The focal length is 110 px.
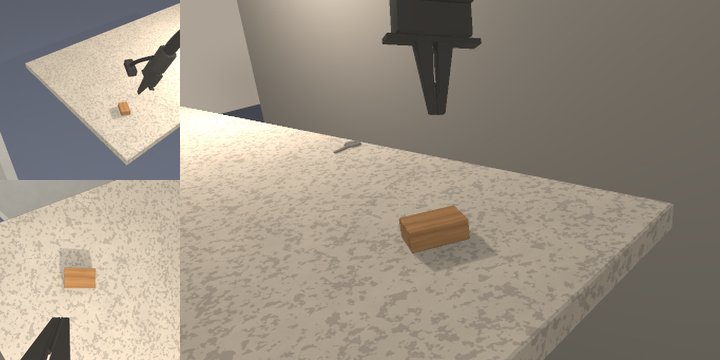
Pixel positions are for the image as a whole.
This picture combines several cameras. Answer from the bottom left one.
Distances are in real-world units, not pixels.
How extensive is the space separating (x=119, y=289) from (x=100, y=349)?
0.13 m

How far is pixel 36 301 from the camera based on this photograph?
193mm

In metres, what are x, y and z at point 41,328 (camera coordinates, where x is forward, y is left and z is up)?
(0.189, 0.093, -0.113)

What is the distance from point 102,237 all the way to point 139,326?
0.21m

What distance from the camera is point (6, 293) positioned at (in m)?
0.18

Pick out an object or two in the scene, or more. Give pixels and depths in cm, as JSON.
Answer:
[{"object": "block", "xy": [79, 278], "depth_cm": 19.3}]

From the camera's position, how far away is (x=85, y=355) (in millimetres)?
201

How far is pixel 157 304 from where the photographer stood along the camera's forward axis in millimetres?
246

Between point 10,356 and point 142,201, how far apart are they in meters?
0.42

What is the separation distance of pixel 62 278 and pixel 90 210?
15.6 cm

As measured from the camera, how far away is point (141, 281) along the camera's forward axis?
0.24 metres

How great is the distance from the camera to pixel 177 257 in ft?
0.89

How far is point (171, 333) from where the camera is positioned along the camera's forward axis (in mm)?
247

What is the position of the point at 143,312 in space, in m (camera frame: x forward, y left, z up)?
(0.237, -0.120, -0.097)

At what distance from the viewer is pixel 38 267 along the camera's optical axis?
0.657ft
